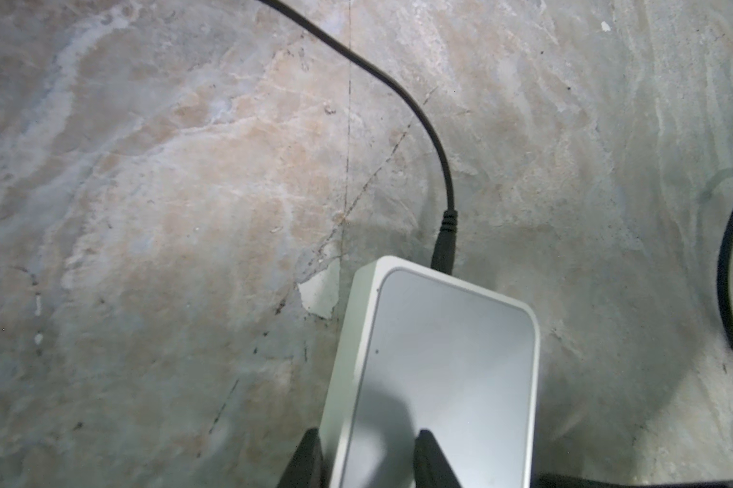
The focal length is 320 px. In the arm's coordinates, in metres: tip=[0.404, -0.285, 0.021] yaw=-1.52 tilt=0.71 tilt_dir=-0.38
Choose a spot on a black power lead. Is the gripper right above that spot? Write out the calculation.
Black power lead: pixel (291, 13)
Going straight down, the gripper lands at: (362, 447)
Error right in the image ≈ -0.023 m
Error up in the image ≈ 0.149 m
Image right, in the arm's axes = (cos(yaw), sin(yaw)) = (cos(-1.52), sin(-1.52)) = (0.051, -0.999)
Image up, in the arm's axes = (-sin(yaw), cos(yaw)) = (0.999, 0.051)
Move = error right * image right + error up * image up = -0.023 * (0.051, -0.999) + 0.149 * (0.999, 0.051) = (0.148, 0.031) m
Target = tip + move = (0.404, -0.285) + (0.148, 0.031) = (0.552, -0.254) m
Distance to move = sqrt(0.148^2 + 0.031^2) = 0.151 m
Lined up (within 0.02 m)? 0.151 >= 0.02, so no
